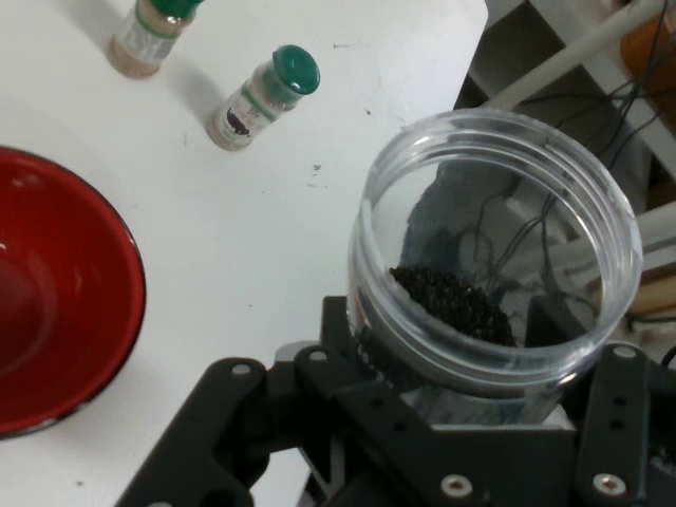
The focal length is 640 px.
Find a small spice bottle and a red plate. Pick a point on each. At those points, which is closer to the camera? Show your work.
Small spice bottle: pixel (289, 76), depth ~ 43.3 cm
Red plate: pixel (71, 268), depth ~ 38.2 cm
Compare the depths: 38.2 < 43.3
Closer: red plate
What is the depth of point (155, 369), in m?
0.424
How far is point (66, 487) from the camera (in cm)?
37.4
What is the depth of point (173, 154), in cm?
48.0
